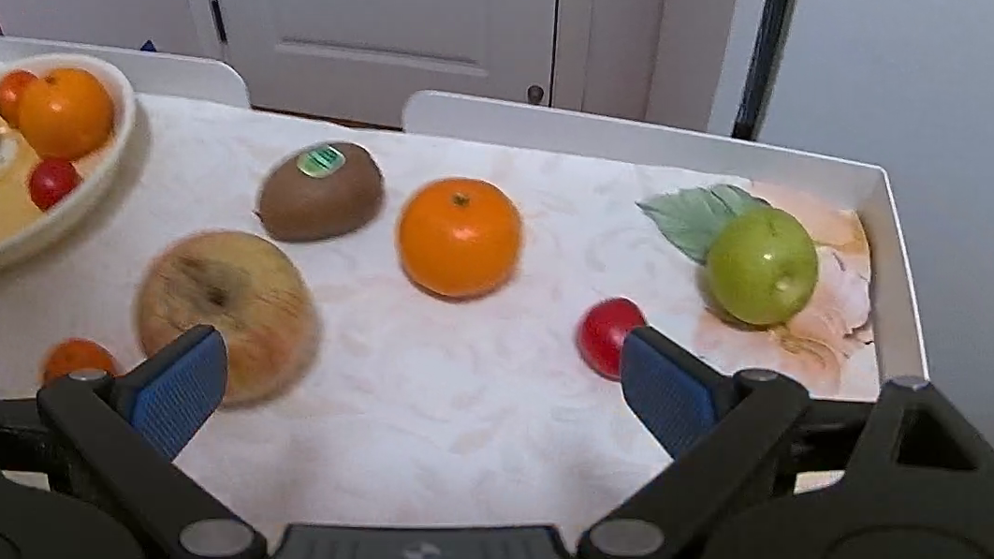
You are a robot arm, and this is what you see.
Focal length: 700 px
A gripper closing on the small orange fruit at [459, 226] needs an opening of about 55 millimetres.
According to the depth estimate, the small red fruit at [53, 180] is 353 millimetres from the camera.
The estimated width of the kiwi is 64 millimetres.
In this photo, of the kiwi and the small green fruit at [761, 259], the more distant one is the kiwi.
